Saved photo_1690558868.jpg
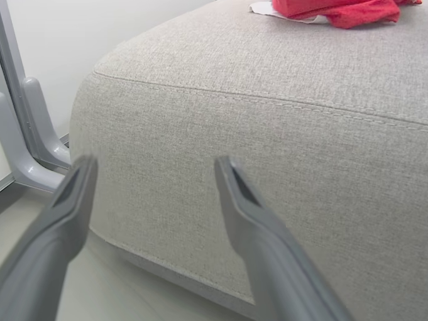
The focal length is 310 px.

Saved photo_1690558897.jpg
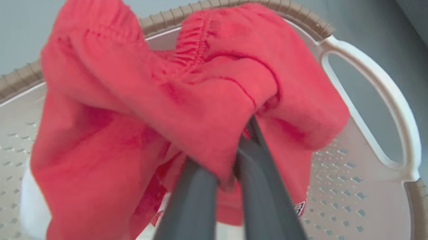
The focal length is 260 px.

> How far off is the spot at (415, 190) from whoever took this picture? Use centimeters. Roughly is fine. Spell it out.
sixteen centimetres
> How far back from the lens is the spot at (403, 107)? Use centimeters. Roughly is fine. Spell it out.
fourteen centimetres
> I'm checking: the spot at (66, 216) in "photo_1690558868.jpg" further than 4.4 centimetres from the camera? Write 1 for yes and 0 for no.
1
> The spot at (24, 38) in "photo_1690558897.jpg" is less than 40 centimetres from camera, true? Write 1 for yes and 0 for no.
1
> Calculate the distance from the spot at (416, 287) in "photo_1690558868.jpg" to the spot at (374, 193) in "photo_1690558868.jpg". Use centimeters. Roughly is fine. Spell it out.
eight centimetres
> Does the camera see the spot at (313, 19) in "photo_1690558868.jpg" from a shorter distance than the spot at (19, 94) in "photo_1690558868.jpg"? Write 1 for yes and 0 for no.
1
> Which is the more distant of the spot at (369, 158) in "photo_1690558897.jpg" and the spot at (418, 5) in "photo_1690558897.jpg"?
the spot at (418, 5) in "photo_1690558897.jpg"
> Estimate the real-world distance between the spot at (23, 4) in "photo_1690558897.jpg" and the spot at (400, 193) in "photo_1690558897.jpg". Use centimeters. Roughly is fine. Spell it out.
forty centimetres
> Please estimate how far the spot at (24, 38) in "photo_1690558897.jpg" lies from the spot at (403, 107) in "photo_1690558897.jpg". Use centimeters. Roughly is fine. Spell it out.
thirty-six centimetres
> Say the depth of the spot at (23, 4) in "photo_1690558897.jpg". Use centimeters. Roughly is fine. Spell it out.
twenty-nine centimetres
